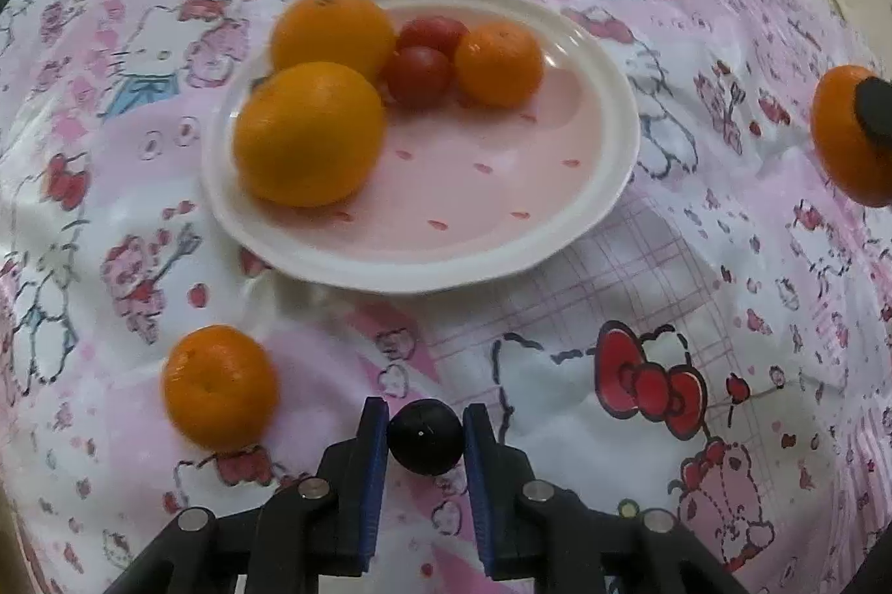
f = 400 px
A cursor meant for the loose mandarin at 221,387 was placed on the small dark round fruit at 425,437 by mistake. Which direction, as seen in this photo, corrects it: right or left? left
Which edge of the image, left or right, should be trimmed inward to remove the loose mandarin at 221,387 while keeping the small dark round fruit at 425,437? left
